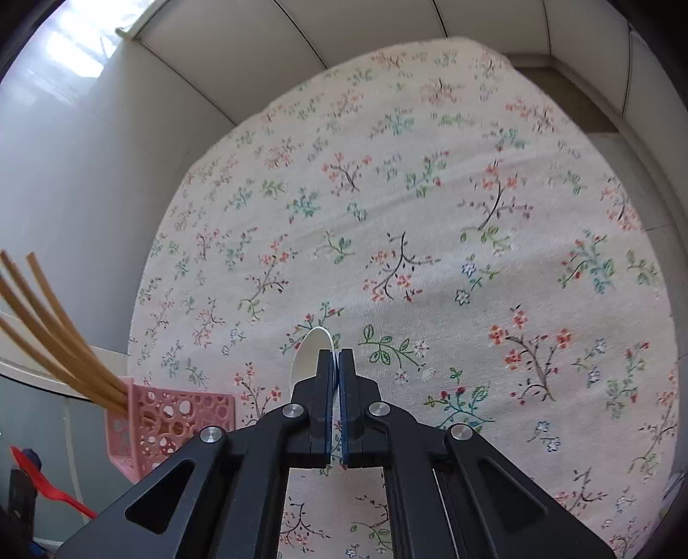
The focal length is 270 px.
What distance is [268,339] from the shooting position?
0.683ft

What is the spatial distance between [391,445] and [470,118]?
261 millimetres

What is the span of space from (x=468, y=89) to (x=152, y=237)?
65.0 cm

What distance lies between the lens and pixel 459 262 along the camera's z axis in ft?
0.51

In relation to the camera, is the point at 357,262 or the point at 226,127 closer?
the point at 357,262

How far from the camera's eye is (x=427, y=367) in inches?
5.80

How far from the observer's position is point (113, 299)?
1.286 feet

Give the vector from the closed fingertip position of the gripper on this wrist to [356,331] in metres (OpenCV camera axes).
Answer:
(0.013, -0.009, 0.046)

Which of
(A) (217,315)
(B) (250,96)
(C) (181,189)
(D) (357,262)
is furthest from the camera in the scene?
(B) (250,96)

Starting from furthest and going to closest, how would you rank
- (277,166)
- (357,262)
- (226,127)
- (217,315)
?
(226,127)
(277,166)
(217,315)
(357,262)

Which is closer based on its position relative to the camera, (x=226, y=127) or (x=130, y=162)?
(x=130, y=162)

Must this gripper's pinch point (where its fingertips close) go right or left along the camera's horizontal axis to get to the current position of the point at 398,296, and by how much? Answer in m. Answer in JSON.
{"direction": "right", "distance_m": 0.040}

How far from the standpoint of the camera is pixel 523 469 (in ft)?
0.32

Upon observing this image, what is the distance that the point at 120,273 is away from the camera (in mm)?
415

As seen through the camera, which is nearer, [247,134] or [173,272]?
[173,272]

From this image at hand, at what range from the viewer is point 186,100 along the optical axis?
58.3 cm

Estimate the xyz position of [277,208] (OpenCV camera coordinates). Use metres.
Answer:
(-0.060, -0.085, 0.259)

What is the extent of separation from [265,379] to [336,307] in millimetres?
83

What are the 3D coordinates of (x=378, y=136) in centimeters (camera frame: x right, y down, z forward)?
(4.2, -15.3, 22.8)

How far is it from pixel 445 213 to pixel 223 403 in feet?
0.76

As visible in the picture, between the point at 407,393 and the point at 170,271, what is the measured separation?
35.4 centimetres

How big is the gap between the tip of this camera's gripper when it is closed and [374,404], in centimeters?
5.0

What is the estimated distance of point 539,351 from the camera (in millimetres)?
116

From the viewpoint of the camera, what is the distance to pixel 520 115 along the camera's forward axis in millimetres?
159

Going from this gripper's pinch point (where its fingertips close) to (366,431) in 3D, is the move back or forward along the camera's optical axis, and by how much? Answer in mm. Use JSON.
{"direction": "back", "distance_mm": 55}

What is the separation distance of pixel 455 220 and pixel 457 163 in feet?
0.18

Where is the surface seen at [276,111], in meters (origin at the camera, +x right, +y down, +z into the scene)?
(-0.090, -0.273, 0.329)
